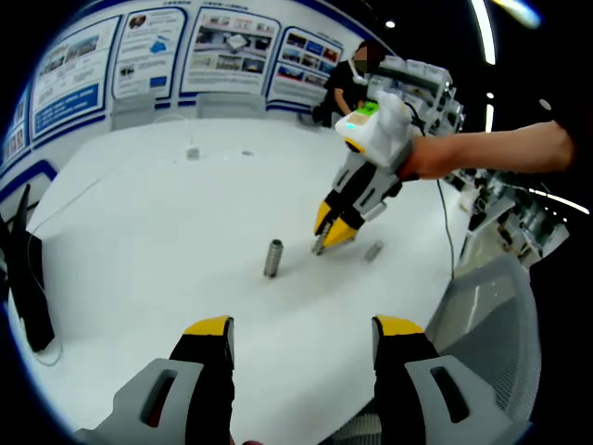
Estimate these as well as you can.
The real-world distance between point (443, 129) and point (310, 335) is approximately 360.8 cm.
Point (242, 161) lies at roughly 49.0 cm from the camera.
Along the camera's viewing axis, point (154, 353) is 12.3 cm out.
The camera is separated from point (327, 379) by 15.5 cm.
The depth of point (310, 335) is 19.3 cm.
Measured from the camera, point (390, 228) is 41.5 cm away.
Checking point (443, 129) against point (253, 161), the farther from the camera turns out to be point (443, 129).
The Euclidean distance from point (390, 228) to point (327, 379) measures 35.1 cm.
